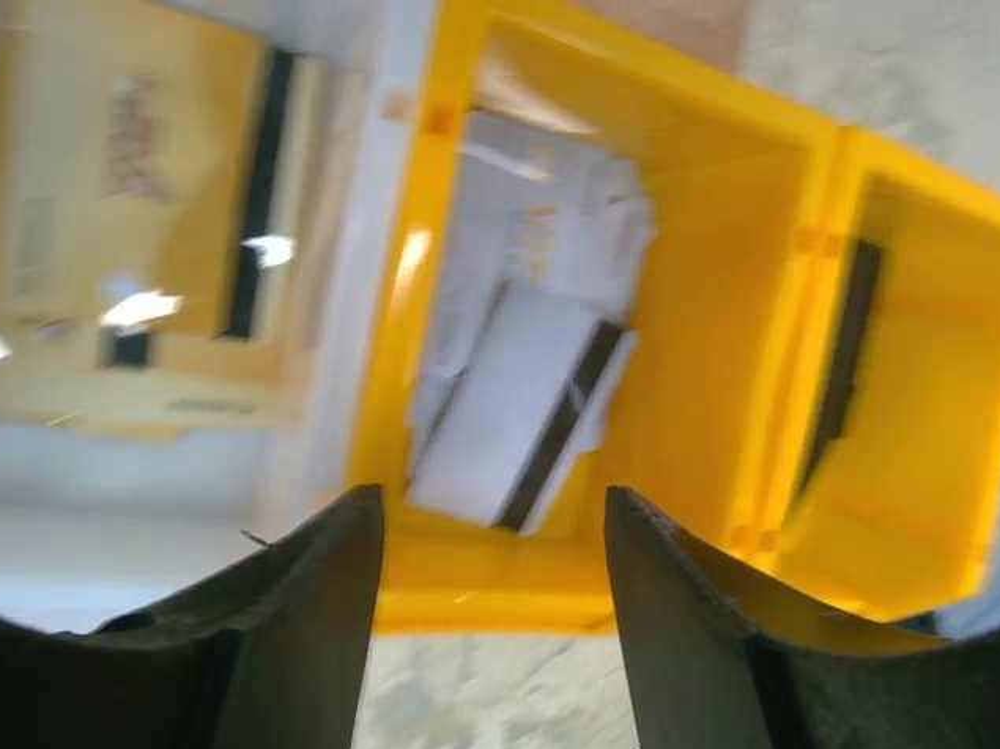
### Say right or left: which way should the dark card at column 848, row 354 move to be centred horizontally in this photo?
left

### How should the gripper move sideways to get away from the gold card at column 123, row 238: to the left or to the right?
right

### Picture-wise, is the gold card at column 123, row 238 up or down from the dark card at column 848, row 354?
up

### quick depth q: does the gold card at column 123, row 238 need to go farther from the cam or closer to the cam to get to the dark card at column 848, row 354?
farther

